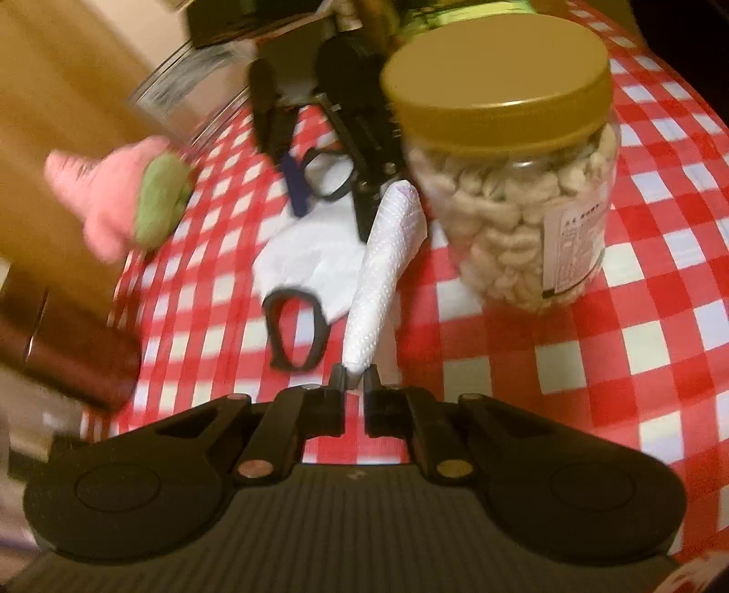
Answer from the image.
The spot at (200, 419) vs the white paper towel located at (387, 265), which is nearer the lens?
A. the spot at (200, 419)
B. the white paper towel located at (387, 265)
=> A.
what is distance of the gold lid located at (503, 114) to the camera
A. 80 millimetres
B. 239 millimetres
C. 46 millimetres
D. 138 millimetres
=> A.
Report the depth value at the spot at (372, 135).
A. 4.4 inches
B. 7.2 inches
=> B.
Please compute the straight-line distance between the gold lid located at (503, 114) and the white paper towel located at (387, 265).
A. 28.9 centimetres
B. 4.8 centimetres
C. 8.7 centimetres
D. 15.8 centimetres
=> C.
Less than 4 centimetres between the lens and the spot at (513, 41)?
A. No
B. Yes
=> A.
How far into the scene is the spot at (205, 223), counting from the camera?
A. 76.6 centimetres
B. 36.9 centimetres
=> B.
